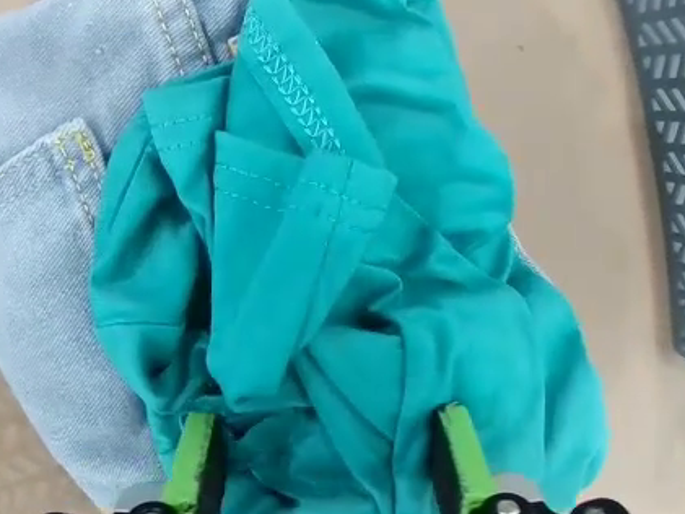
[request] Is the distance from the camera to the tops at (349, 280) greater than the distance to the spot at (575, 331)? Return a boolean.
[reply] False
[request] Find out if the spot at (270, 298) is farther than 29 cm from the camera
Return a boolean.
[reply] False
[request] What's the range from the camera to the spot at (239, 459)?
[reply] 14.9 cm.
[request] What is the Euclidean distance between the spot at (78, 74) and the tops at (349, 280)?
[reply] 9.3 cm.
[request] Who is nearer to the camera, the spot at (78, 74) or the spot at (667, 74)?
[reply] The spot at (78, 74).
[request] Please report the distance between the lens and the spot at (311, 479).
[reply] 14.5 cm.
